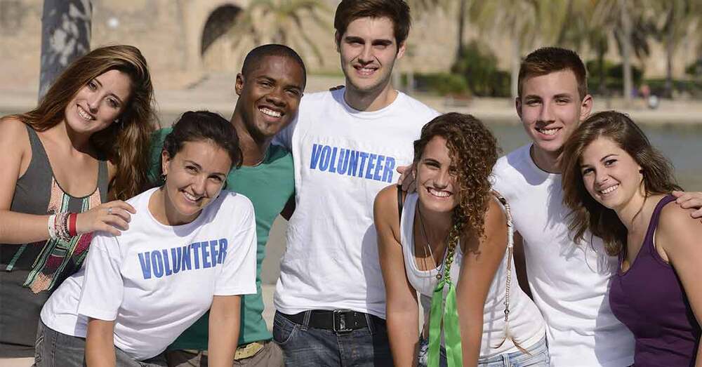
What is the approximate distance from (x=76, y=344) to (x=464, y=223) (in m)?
1.59

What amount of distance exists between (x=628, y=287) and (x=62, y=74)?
2.48 m

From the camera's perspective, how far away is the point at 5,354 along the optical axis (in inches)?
140

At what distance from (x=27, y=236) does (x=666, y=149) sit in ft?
56.2

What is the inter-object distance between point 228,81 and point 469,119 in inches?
1283

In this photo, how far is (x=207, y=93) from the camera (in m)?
30.6

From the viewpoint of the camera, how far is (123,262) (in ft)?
9.85

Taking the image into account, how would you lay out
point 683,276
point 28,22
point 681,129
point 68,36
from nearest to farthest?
point 683,276
point 68,36
point 681,129
point 28,22

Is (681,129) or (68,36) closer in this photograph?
(68,36)

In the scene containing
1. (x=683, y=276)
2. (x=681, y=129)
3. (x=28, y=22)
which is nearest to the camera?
(x=683, y=276)

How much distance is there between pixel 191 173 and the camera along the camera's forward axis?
10.0 feet

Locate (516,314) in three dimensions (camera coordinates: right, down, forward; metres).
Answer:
(0.66, 0.52, 3.17)

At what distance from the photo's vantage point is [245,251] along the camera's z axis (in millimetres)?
3219

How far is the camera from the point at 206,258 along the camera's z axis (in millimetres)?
3148

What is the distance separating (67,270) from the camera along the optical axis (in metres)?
3.46

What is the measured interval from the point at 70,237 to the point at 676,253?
2.34 meters

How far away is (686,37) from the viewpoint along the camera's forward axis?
43.3m

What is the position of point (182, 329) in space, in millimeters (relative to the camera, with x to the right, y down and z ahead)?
(-676, 585, 3186)

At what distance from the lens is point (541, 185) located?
3334mm

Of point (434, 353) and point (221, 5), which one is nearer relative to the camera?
point (434, 353)

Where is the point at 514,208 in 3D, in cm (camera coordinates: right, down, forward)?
(69, 10, 336)

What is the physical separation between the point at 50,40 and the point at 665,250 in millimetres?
3931
